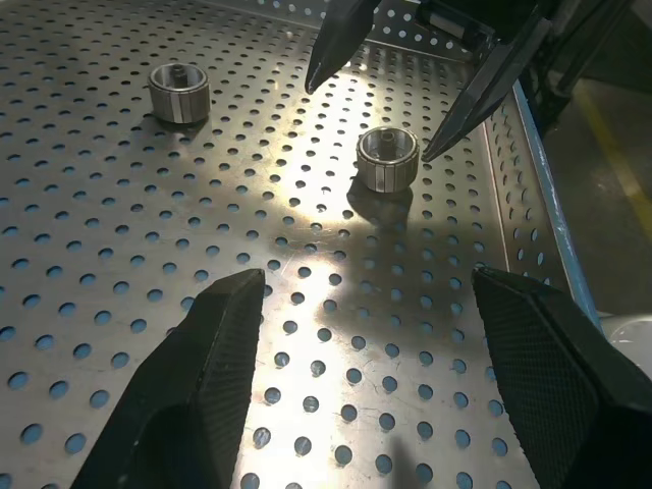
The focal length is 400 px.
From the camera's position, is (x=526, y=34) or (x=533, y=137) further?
(x=533, y=137)

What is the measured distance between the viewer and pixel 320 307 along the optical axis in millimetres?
179

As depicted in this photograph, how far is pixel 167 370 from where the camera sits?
64 millimetres

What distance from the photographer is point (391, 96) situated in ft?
1.009

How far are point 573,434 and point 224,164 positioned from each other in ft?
0.693

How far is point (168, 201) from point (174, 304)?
0.063 m

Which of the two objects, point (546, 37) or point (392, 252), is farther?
point (392, 252)

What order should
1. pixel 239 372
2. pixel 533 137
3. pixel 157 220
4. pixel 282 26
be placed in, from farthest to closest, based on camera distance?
pixel 282 26 → pixel 533 137 → pixel 157 220 → pixel 239 372

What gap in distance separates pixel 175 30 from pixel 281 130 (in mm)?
154

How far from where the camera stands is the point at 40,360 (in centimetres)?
14.6

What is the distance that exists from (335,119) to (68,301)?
19.5 centimetres

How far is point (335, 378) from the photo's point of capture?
0.521 feet

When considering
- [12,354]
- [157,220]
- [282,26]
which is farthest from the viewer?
[282,26]

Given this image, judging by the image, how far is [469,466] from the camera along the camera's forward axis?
144 mm

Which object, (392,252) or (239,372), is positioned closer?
(239,372)

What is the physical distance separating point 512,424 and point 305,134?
0.216m

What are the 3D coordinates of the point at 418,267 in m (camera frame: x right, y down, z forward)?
(0.046, 0.010, 0.202)

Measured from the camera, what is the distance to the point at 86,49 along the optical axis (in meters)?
0.289

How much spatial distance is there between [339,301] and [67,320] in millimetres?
113

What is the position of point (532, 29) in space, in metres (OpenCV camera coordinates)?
(0.081, -0.087, 0.156)

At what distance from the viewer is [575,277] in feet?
0.600

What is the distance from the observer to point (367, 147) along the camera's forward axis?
23.3cm

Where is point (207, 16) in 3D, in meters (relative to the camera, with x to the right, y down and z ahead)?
(-0.105, -0.202, 0.345)
